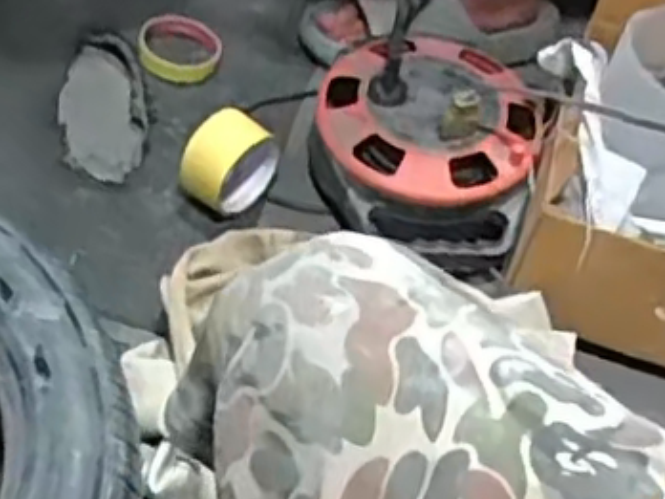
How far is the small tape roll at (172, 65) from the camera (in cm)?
109.9
